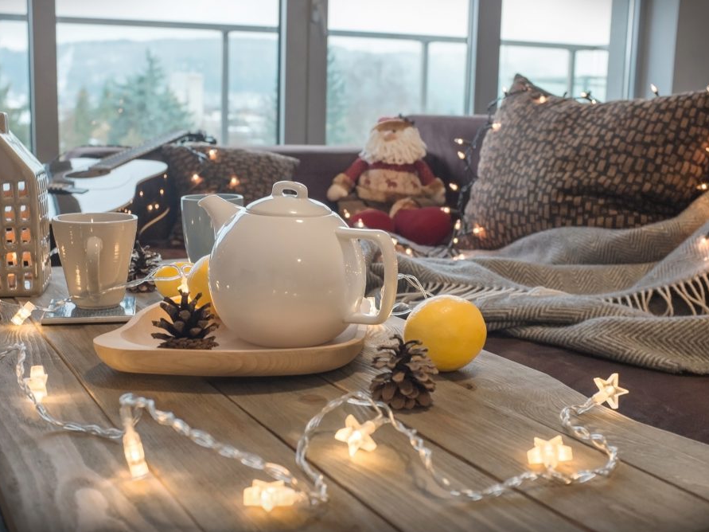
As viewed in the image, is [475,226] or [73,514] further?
[475,226]

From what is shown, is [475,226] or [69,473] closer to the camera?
[69,473]

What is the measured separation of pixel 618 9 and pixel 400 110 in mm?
1143

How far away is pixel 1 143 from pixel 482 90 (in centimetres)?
270

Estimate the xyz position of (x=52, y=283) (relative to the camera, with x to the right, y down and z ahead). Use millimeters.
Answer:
(-428, 25, 1211)

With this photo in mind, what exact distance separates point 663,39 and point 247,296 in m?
3.45

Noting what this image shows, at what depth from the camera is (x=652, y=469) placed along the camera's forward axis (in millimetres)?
592

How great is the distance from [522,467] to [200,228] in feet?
2.34

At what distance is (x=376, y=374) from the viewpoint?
78 cm

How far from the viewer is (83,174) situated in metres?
1.92

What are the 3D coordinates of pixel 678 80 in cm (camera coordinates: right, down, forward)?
(138, -79, 367)

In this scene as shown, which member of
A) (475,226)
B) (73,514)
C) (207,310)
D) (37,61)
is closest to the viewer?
(73,514)

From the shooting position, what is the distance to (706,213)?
5.52 feet

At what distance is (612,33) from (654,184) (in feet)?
7.45

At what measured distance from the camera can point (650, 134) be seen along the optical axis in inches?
72.0

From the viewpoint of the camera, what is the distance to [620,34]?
3.84 metres

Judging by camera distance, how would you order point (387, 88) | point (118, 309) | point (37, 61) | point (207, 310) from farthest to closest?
point (387, 88), point (37, 61), point (118, 309), point (207, 310)

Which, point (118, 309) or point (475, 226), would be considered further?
point (475, 226)

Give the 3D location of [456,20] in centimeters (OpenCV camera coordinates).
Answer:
(42, -100, 350)

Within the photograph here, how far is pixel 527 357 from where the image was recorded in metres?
1.24

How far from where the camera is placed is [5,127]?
3.72ft

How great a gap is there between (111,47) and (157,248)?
51.2 inches

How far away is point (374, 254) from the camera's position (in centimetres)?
163
